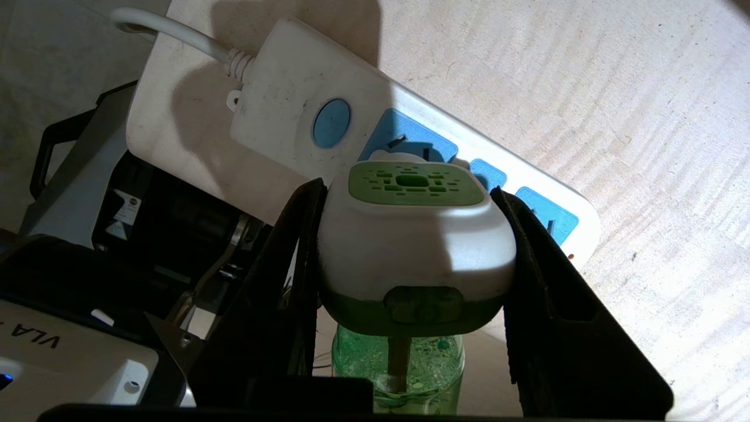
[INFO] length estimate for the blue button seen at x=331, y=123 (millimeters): 21
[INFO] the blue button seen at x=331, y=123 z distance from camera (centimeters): 16.2
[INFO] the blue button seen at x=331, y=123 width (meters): 0.014
